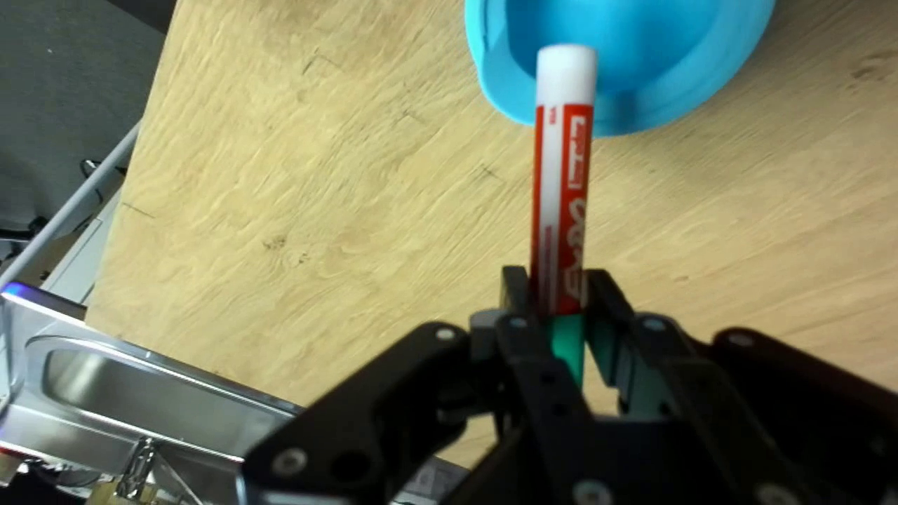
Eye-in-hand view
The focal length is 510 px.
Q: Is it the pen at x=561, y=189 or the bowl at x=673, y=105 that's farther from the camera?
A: The bowl
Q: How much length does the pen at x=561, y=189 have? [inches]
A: 3.1 inches
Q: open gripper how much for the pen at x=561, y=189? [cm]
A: 1.6 centimetres
